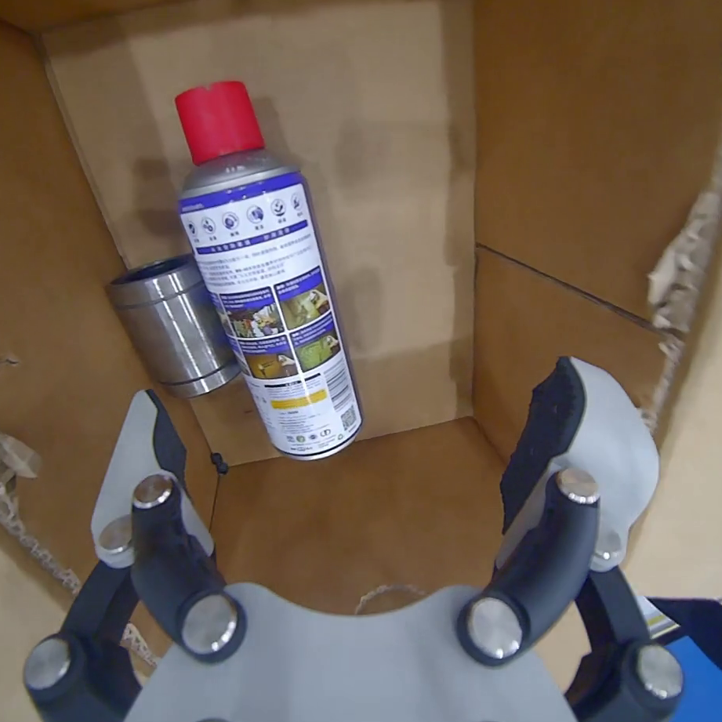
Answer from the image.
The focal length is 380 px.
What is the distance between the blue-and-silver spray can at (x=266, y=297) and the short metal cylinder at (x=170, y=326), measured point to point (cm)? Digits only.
5.8
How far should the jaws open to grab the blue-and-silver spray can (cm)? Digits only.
5.9
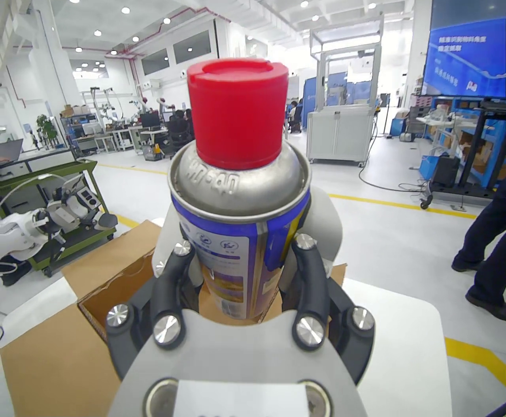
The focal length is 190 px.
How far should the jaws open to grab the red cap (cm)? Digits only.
3.2
